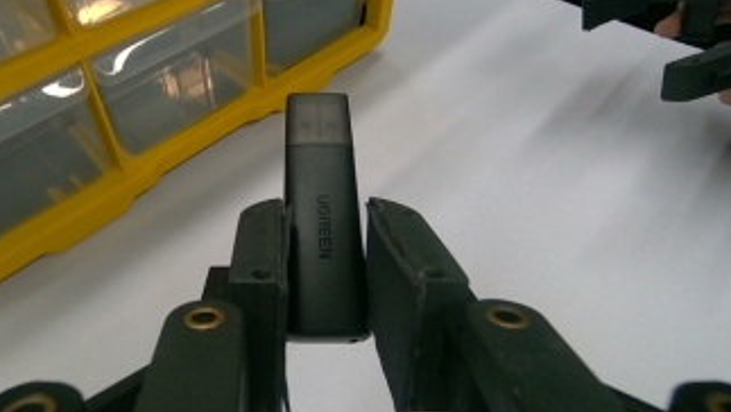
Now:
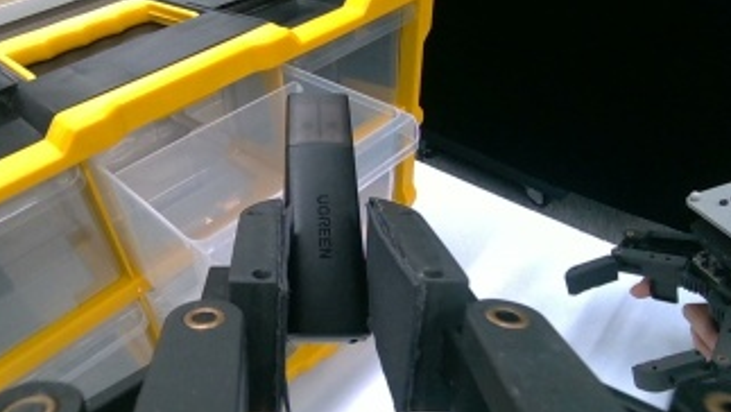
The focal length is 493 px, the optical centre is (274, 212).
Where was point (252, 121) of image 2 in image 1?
out of view
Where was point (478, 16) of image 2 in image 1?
out of view
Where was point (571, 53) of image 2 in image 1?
out of view
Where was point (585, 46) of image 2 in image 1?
out of view
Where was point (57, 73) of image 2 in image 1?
out of view
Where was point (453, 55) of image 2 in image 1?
out of view
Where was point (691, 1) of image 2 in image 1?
out of view
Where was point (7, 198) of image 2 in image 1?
out of view
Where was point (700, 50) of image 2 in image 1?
out of view
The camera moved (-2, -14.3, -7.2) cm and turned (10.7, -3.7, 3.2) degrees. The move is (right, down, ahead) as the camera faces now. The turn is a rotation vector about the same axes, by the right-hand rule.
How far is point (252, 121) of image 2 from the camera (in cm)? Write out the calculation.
In image 1: out of view, so can't triangulate
Depth by eye ≈ 25.4 cm
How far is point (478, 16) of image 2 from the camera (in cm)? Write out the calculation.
In image 1: out of view, so can't triangulate
Depth by eye ≈ 126.2 cm
